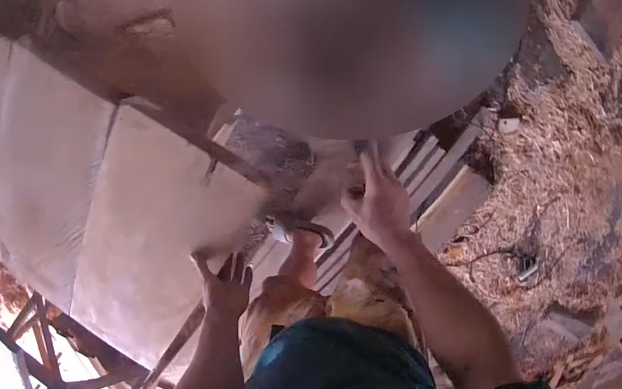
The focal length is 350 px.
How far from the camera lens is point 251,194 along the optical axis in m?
0.546

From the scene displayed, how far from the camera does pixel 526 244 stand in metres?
1.533

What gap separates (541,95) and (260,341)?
1.415m

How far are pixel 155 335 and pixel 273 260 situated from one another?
0.682 metres

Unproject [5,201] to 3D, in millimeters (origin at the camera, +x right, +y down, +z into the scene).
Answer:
(-765, 22, 645)

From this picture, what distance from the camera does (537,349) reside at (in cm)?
187.7

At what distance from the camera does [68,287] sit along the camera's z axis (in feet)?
2.473

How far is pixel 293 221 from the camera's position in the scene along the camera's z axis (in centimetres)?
133.9

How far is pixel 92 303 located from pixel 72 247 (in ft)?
0.620

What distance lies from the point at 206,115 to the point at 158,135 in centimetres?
8.4

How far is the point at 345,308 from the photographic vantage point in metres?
0.541

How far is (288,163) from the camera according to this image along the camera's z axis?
142.9 centimetres

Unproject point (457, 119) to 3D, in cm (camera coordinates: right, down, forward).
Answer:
(57.6, -27.8, 125.4)

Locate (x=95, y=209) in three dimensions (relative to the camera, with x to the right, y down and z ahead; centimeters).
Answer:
(-41.6, 3.1, 59.2)

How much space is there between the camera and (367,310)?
521mm

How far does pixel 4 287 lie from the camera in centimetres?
237.9
